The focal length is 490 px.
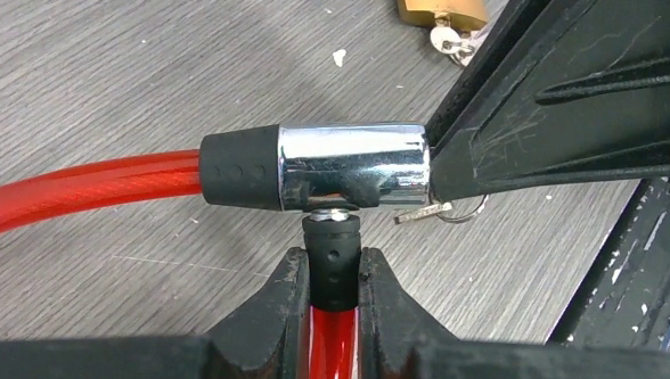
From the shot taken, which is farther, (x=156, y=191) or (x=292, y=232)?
(x=292, y=232)

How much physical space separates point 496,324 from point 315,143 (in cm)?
18.0

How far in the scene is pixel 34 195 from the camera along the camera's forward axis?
5.02 inches

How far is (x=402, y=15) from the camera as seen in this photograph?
10.98 inches

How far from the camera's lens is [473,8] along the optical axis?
290mm

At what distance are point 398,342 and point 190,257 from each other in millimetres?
148

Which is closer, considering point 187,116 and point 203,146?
point 203,146

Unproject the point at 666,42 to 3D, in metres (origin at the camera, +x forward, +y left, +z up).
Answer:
(0.115, -0.078, 0.034)

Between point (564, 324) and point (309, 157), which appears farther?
point (564, 324)

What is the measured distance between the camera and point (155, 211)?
0.675 ft

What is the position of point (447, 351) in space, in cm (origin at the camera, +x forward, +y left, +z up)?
(3.4, -0.8, -1.1)

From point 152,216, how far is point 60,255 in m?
0.036

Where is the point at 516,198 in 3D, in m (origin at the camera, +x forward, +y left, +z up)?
(0.286, -0.106, -0.005)

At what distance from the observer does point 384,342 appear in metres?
0.076

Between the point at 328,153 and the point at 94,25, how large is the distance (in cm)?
15.3

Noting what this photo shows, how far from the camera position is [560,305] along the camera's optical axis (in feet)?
0.910

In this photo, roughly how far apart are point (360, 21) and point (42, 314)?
0.209 m

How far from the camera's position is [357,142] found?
12.5cm

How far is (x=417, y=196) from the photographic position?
12.9 cm

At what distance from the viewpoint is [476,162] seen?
126mm

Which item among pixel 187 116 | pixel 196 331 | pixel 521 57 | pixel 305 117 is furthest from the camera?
pixel 305 117

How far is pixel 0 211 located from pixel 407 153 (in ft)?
0.349

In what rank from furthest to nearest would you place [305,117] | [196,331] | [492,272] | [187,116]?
[492,272], [305,117], [187,116], [196,331]
